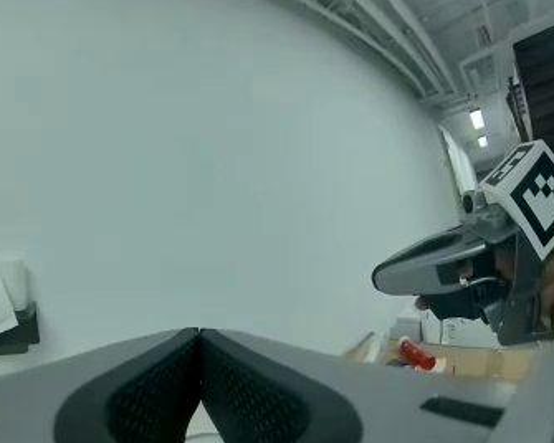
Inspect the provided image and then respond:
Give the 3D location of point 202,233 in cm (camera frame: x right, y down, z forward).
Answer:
(-20.5, 3.6, 67.6)

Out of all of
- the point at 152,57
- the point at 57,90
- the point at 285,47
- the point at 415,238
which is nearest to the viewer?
the point at 57,90

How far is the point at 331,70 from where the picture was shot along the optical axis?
1.421 meters

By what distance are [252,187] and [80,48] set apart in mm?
692

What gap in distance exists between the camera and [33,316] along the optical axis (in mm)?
348

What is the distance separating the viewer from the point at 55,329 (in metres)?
0.386

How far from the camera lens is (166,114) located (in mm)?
638

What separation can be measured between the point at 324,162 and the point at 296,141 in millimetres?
187

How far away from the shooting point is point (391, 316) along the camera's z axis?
1.423 m

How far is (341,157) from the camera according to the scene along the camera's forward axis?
1255mm

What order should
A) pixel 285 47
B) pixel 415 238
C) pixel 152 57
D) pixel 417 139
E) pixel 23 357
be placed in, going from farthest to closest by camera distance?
pixel 417 139, pixel 415 238, pixel 285 47, pixel 152 57, pixel 23 357

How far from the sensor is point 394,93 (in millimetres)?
2281

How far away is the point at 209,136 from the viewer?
0.733 meters

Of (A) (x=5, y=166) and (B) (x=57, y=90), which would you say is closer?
(A) (x=5, y=166)

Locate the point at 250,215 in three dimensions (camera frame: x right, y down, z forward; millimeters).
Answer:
(-83, -18, 803)

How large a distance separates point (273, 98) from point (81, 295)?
0.973 meters

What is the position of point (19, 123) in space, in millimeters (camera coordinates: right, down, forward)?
(-585, -237, 353)

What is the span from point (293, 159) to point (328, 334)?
71.7 centimetres

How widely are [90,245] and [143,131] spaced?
34.1 centimetres

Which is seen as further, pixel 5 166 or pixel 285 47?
pixel 285 47

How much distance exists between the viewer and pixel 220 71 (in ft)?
2.649

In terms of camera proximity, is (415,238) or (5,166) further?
(415,238)

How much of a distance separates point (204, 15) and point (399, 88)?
2386 mm
